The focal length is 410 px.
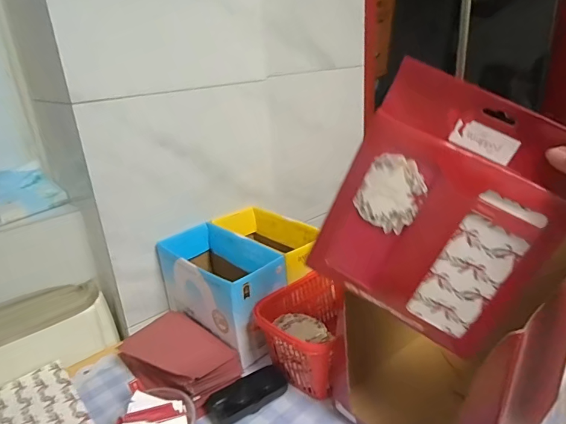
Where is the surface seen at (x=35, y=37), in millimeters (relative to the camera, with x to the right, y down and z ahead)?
(-451, -319, 743)

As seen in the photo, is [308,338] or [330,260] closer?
[330,260]

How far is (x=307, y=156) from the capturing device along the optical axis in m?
1.110

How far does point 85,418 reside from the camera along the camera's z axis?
53.6 centimetres

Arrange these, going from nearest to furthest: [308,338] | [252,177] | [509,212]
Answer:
[509,212] < [308,338] < [252,177]

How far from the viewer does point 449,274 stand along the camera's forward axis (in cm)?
39.7

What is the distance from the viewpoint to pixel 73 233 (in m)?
0.743

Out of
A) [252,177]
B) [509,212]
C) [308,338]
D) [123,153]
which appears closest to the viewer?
[509,212]

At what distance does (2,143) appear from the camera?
736 mm

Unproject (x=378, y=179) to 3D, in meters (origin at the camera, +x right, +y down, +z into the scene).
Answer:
(0.093, -0.031, 0.396)

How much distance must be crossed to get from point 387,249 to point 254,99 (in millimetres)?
506

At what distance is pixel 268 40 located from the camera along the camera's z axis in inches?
32.09

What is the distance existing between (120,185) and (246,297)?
0.903ft

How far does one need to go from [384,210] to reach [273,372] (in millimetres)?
338

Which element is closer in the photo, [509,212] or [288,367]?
[509,212]

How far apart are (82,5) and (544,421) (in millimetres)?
835

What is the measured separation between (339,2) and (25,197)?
831 millimetres

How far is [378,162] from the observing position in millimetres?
393

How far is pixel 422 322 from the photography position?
42.0cm

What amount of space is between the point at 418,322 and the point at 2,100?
0.779m

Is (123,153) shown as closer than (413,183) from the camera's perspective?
No

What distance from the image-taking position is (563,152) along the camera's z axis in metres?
0.337

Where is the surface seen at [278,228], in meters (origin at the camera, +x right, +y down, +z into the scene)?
(-0.008, 0.034, 0.824)
